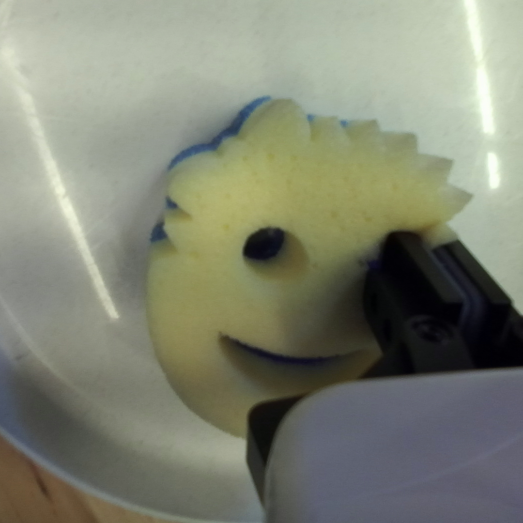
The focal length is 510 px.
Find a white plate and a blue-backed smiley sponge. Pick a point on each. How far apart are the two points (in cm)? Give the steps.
White plate: pixel (42, 97), depth: about 16.1 cm
Blue-backed smiley sponge: pixel (291, 193), depth: about 14.2 cm
Offset in the image plane: about 8.2 cm
Depth offset = 16.1 - 14.2 = 1.9 cm
Straight-line distance = sqrt(offset in the image plane^2 + depth offset^2) = sqrt(8.2^2 + 1.9^2) = 8.4 cm
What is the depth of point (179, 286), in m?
0.152
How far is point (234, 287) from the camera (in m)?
0.153
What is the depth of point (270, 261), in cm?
16.0
